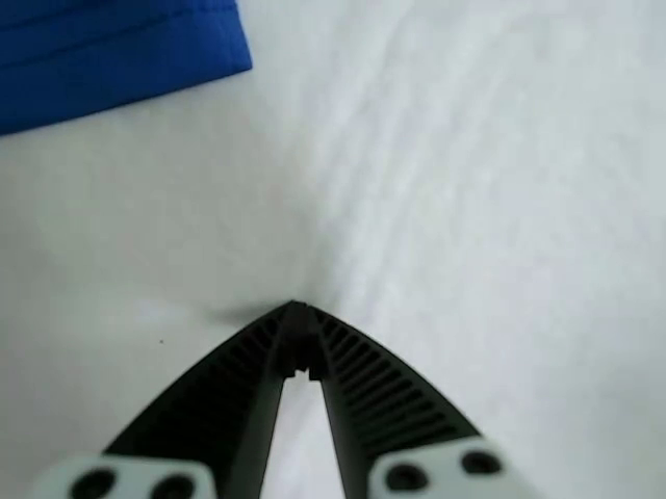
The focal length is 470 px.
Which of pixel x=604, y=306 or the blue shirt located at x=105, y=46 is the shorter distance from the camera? The blue shirt located at x=105, y=46, by the look of it.
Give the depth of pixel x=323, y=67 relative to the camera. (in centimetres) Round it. Somewhere near 11 cm.
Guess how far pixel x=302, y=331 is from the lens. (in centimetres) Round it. Its depth is about 11 cm.
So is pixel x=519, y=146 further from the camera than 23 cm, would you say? No
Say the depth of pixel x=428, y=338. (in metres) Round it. It's roughly 0.12 m from the lens.
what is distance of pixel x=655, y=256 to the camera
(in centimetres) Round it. That's 12 cm.
